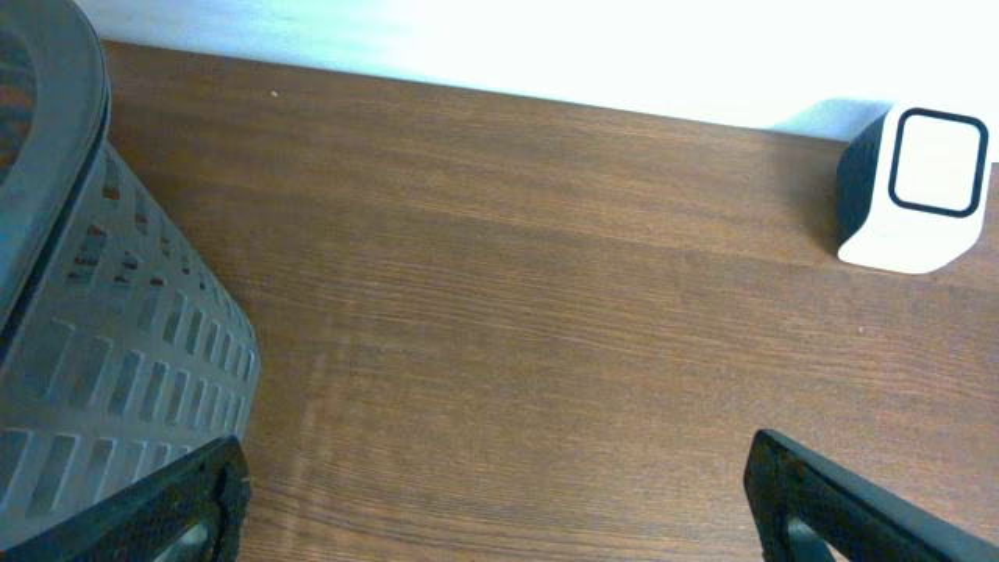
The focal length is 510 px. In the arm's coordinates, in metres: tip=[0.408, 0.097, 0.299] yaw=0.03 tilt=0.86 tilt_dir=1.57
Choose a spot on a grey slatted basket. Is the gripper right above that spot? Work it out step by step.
Grey slatted basket: pixel (130, 356)
Going straight down, the gripper lands at: (484, 489)
Gap right in the picture ≈ -0.159 m
Gap up in the picture ≈ 0.050 m
Picture right, in the arm's axes = (cos(yaw), sin(yaw)) = (cos(0.03), sin(0.03)) = (1.000, 0.030)
Picture up, in the arm's axes = (-sin(yaw), cos(yaw)) = (-0.030, 1.000)
Move = gap right × picture right + gap up × picture up = -0.159 × (1.000, 0.030) + 0.050 × (-0.030, 1.000) = (-0.161, 0.045) m
Goal = tip + move = (0.408, 0.097) + (-0.161, 0.045) = (0.247, 0.142) m
Distance to move = √((-0.161)² + 0.045²) = 0.167 m
Lined up (within 0.02 m)? 0.167 ≥ 0.02, so no
